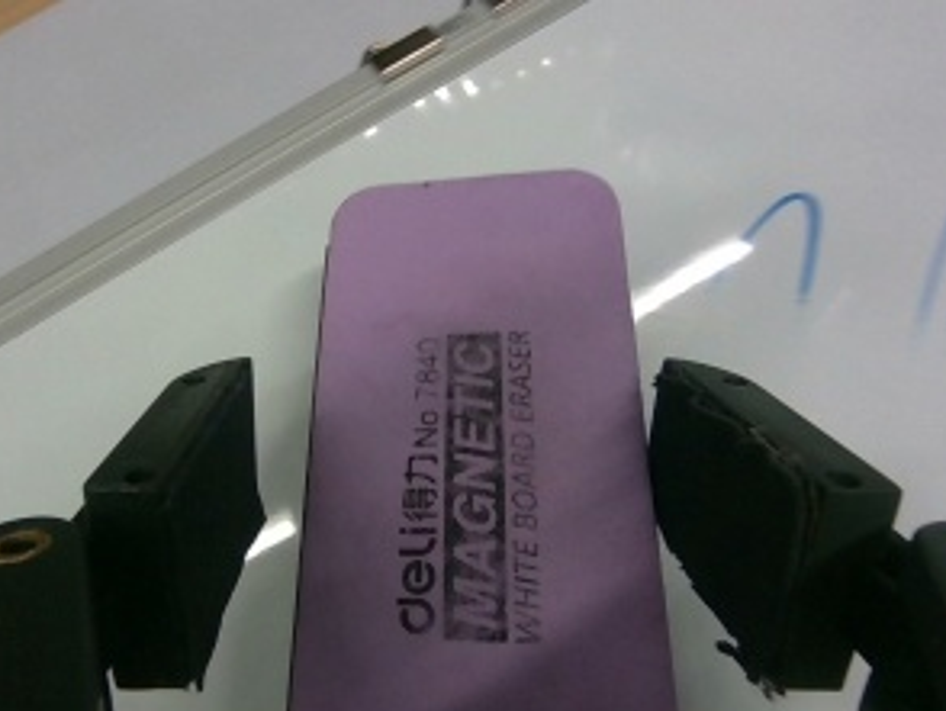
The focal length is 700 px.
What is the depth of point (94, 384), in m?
0.152
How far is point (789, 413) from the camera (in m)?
0.080
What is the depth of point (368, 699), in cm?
8.1
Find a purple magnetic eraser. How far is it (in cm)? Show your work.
Position in the image: (481, 625)
Edges: (310, 471), (645, 471)
Apparent size = 645 - 310 = 335 px
Actual size ≈ 4.3 cm
Depth = focal length × actual size / apparent size = 700 × 4.3 / 335 = 9.0 cm
